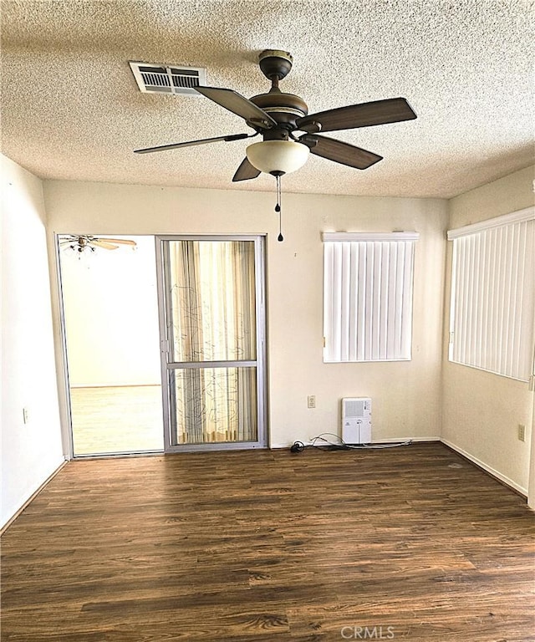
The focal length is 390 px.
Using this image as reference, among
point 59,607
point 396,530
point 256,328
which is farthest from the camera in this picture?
point 256,328

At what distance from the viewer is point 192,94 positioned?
1.88m

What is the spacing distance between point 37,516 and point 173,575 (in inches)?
50.3

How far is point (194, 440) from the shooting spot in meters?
3.97

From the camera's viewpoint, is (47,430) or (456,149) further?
(47,430)

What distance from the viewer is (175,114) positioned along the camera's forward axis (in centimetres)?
212

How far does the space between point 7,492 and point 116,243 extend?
403cm

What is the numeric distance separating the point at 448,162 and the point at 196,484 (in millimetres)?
3177

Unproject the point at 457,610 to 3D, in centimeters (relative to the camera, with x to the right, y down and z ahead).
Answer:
(94, 144, 193)

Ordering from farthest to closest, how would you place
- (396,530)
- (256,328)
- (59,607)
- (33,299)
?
(256,328) → (33,299) → (396,530) → (59,607)

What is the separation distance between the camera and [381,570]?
86.3 inches

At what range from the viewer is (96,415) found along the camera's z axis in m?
5.08

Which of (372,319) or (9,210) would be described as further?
(372,319)

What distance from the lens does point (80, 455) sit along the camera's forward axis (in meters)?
3.82

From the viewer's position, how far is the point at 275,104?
1.53m

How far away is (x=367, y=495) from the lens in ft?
9.82

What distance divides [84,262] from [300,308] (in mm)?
4242

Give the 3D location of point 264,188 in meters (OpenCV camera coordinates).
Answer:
(-0.03, -1.23, 3.62)

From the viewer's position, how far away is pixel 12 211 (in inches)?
114

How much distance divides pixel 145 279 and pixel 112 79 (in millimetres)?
4988

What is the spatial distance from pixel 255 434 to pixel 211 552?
166 centimetres

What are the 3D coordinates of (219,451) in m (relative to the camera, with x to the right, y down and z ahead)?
(-0.48, 1.31, 3.89)

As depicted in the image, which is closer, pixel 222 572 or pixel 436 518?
pixel 222 572
